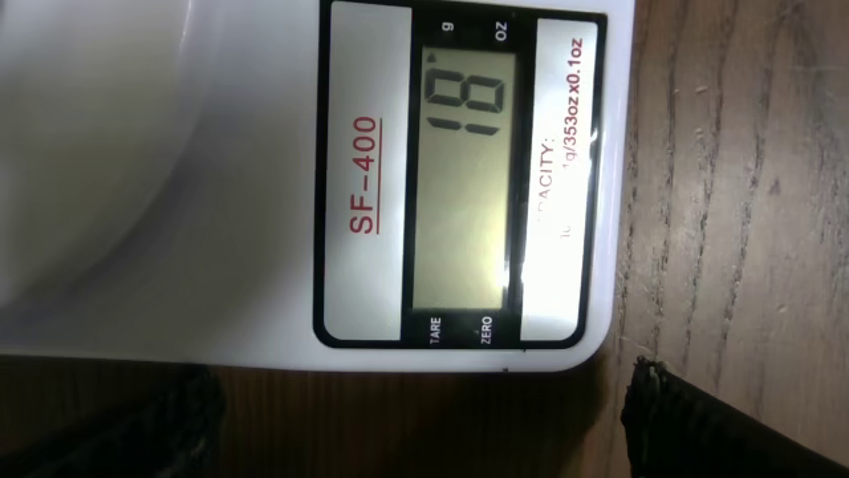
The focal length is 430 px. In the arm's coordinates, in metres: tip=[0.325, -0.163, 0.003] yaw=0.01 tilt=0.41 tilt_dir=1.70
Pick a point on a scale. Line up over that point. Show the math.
Scale: at (376, 230)
Spot straight below the gripper: (425, 373)
Offset right in the picture ≈ -0.010 m
Offset up in the picture ≈ 0.036 m
Picture right, in the arm's axes = (cos(yaw), sin(yaw)) = (cos(0.01), sin(0.01)) = (1.000, 0.010)
Picture up, in the arm's axes = (-sin(yaw), cos(yaw)) = (-0.010, 1.000)
Move = offset right × picture right + offset up × picture up = -0.010 × (1.000, 0.010) + 0.036 × (-0.010, 1.000) = (-0.010, 0.036) m
New position = tip + move = (0.325, -0.163) + (-0.010, 0.036) = (0.315, -0.127) m
Distance to move = √((-0.010)² + 0.036²) = 0.037 m
Lined up to begin with (within 0.02 m)? 0.037 ≥ 0.02, so no
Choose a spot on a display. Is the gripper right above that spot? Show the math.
Display: at (460, 272)
Spot straight below the gripper: (425, 373)
Offset right in the picture ≈ 0.007 m
Offset up in the picture ≈ 0.028 m
Picture right, in the arm's axes = (cos(yaw), sin(yaw)) = (cos(0.01), sin(0.01)) = (1.000, 0.010)
Picture up, in the arm's axes = (-sin(yaw), cos(yaw)) = (-0.010, 1.000)
Move = offset right × picture right + offset up × picture up = 0.007 × (1.000, 0.010) + 0.028 × (-0.010, 1.000) = (0.007, 0.028) m
New position = tip + move = (0.325, -0.163) + (0.007, 0.028) = (0.332, -0.135) m
Distance to move = √(0.007² + 0.028²) = 0.029 m
Lined up (within 0.02 m)? 0.029 ≥ 0.02, so no
